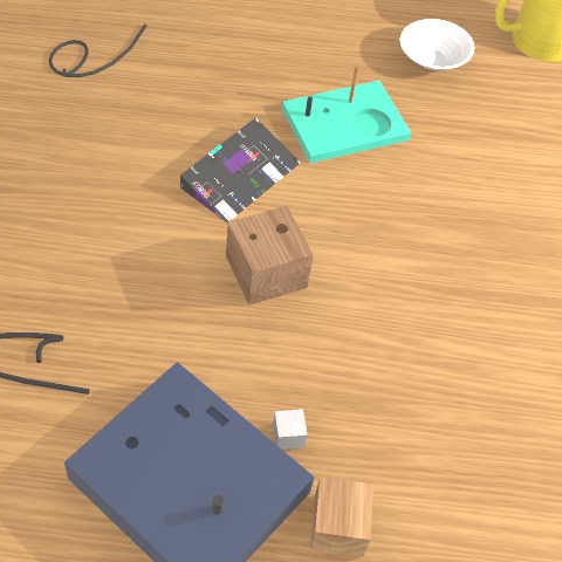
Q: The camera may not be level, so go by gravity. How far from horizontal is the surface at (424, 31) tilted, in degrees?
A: Roughly 46 degrees
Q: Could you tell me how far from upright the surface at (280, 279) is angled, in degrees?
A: Roughly 0 degrees
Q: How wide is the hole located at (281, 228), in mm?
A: Roughly 12 mm
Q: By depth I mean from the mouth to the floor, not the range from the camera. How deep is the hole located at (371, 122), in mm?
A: Roughly 8 mm
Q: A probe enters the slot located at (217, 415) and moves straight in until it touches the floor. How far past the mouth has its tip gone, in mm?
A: Roughly 6 mm
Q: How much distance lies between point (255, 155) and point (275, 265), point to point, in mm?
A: Roughly 183 mm
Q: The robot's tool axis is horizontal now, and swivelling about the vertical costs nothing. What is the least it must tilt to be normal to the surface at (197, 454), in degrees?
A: Roughly 90 degrees
